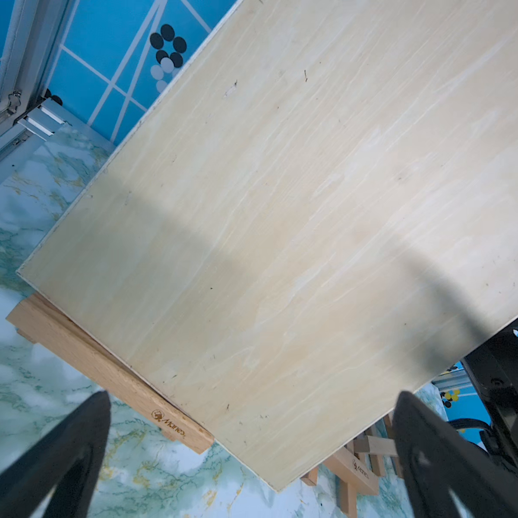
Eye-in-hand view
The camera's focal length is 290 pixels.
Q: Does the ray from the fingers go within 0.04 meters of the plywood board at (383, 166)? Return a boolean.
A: false
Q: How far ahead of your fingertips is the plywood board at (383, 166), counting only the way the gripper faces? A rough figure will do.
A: 0.12 meters
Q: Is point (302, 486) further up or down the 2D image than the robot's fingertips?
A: down
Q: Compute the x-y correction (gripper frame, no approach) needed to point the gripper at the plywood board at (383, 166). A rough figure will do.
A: 0.08 meters to the right and 0.05 meters up
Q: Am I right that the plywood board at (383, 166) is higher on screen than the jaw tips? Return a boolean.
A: true
